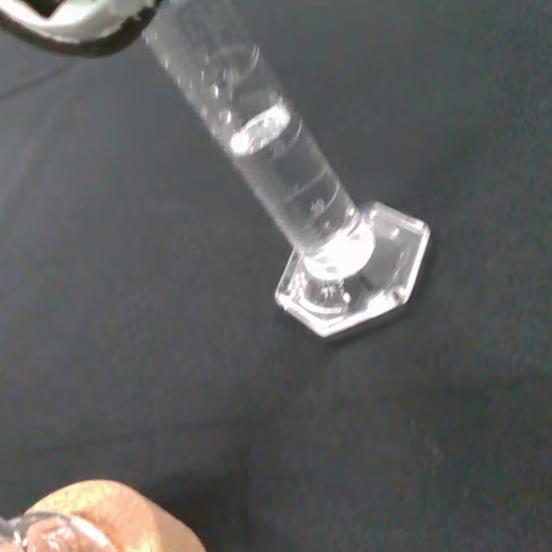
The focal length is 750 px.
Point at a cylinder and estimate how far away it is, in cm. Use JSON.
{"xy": [197, 38], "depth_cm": 20.7}
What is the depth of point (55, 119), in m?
0.53
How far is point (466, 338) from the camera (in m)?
0.24
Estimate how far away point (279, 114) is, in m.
0.23
